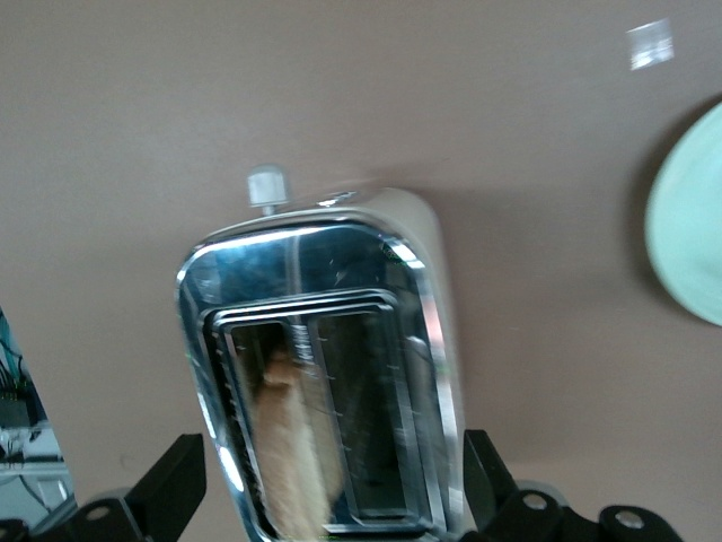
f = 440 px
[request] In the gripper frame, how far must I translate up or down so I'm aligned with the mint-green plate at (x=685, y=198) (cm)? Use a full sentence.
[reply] The gripper's vertical error to the mint-green plate at (x=685, y=198), expressed in its own frame, is 10.7cm up.
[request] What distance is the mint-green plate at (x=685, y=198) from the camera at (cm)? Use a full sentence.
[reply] Relative to the camera, the mint-green plate sits at a depth of 34.1cm.
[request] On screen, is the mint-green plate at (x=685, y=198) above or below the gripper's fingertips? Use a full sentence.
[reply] The mint-green plate at (x=685, y=198) appears above the gripper's fingertips in the picture.
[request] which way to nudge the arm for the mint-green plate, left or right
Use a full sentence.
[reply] To bring the tool in line with the mint-green plate, nudge it right.
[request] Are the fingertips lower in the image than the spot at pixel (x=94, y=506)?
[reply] No.
